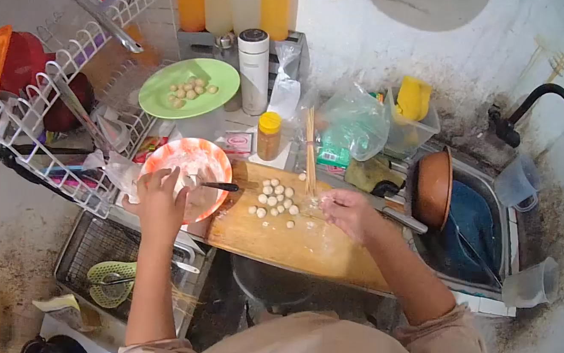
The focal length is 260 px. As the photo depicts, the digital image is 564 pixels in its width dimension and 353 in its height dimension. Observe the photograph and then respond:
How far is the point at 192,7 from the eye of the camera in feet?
1.59

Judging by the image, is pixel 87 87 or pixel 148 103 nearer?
pixel 148 103

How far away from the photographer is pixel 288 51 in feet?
1.70

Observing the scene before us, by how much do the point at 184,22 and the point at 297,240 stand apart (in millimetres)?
558

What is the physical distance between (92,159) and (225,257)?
0.88 metres

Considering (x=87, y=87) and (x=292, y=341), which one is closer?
(x=292, y=341)

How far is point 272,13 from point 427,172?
1.647 feet

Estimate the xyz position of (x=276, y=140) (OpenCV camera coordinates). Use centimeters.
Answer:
(-1.2, -7.6, 55.8)

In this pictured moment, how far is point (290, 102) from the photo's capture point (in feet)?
1.89

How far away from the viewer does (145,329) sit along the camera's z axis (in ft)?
0.98

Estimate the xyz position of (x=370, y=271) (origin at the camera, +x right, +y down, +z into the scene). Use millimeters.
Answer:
(181, 182, 478)

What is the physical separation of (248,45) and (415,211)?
53.5 centimetres

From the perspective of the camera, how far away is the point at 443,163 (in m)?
0.55

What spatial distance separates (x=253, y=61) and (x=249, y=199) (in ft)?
0.96

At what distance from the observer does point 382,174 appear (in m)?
0.61

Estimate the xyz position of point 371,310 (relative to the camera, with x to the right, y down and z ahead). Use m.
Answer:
(0.623, 0.857, 1.500)

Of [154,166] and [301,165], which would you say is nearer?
[154,166]

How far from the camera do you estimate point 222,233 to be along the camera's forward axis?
48.4 cm

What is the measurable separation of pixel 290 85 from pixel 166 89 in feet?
0.85

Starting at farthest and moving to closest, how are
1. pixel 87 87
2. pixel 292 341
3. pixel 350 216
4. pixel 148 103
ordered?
pixel 87 87, pixel 148 103, pixel 350 216, pixel 292 341

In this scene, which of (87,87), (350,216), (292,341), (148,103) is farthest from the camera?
(87,87)

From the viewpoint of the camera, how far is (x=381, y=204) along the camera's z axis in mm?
552

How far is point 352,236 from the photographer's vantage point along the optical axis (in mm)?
414
